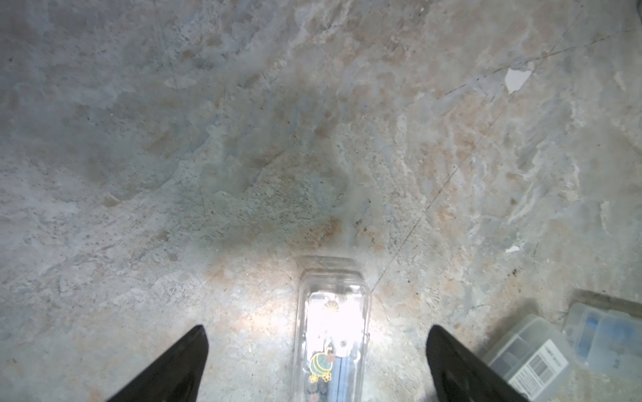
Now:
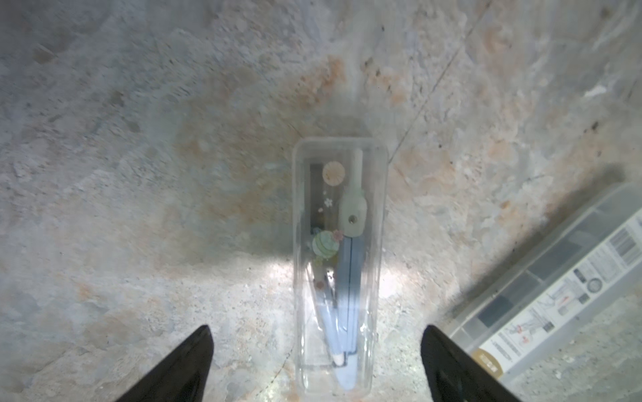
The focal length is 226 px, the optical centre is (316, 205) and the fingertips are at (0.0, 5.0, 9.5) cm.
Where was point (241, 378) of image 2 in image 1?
out of view
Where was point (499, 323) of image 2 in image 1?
out of view
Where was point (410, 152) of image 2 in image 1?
[387, 285]
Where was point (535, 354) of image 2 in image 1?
out of view
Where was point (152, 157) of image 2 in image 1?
[184, 280]
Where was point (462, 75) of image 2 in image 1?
[423, 234]
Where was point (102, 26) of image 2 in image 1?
[163, 185]
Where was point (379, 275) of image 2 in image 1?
[361, 386]
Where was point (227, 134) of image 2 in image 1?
[248, 266]
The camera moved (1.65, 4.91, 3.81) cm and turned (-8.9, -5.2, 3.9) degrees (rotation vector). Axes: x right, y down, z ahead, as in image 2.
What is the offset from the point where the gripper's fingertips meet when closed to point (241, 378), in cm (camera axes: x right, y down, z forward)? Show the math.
Same point in image 1: out of view, so can't triangulate
Depth by eye ~ 14.5 cm
Right of the camera ~ -4.8 cm
Down from the camera ~ 10.4 cm
From the fingertips = (right, down, depth) - fingertips = (-4.8, 10.4, 14.5) - (0.0, 5.0, 9.5) = (-4.8, 5.4, 5.0) cm
Between the fingers? no
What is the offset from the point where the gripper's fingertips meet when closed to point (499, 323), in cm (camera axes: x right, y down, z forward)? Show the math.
Same point in image 1: out of view, so can't triangulate
Depth by eye ~ 12.1 cm
Right of the camera ~ 9.8 cm
Down from the camera ~ 5.9 cm
From the fingertips = (right, down, depth) - fingertips = (9.8, 5.9, 12.1) - (0.0, 5.0, 9.5) = (9.8, 0.9, 2.6) cm
Between the fingers? no
